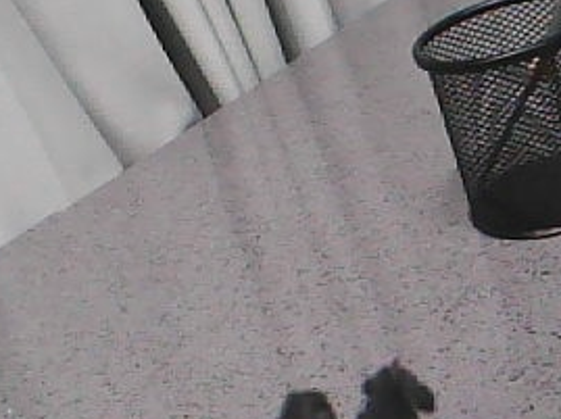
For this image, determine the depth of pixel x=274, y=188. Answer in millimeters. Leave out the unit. 653
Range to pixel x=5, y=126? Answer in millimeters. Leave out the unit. 703
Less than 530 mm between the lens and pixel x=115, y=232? nope
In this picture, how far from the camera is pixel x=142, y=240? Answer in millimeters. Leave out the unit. 650
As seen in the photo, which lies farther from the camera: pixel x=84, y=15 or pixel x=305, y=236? pixel x=84, y=15
